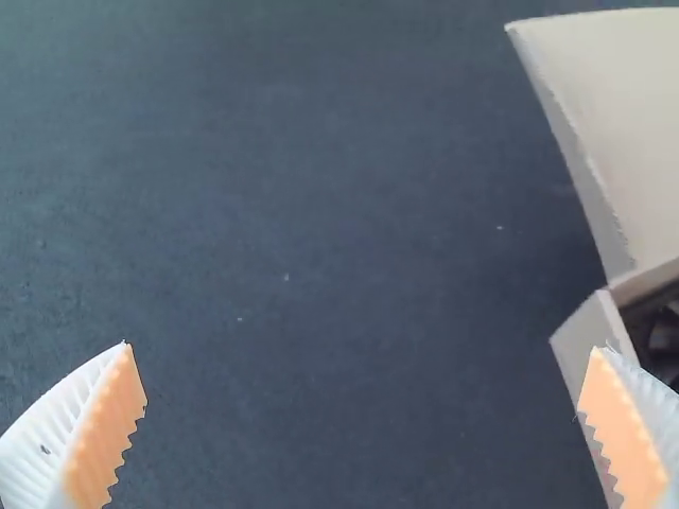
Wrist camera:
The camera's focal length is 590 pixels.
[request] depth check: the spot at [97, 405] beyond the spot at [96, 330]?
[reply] No
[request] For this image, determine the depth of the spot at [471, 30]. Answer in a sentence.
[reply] It's 40 cm away.
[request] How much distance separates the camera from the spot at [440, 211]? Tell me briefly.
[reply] Around 35 cm.
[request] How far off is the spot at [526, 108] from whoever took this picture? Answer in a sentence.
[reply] Its depth is about 37 cm.
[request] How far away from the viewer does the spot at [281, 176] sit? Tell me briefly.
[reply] 36 cm or so.
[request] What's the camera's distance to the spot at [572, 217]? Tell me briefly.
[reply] Estimated at 34 cm.
